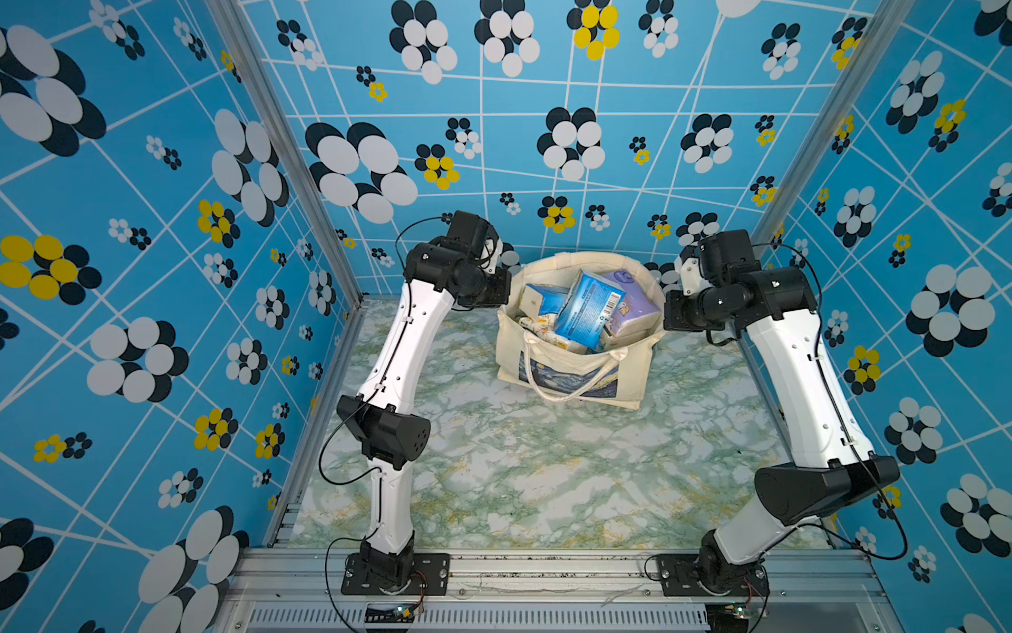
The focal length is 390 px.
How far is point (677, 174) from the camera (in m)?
0.963
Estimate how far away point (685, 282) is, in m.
0.659
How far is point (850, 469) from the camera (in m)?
0.413
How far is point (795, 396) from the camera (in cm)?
45.5
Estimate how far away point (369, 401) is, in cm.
50.0
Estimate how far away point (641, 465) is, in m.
0.894
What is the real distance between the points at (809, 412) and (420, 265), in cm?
51.1
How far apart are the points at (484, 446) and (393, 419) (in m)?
0.470
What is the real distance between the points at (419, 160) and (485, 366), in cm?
54.5
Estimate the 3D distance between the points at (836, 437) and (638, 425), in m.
0.543
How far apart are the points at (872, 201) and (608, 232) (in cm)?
54.8
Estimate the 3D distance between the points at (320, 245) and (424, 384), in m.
0.476
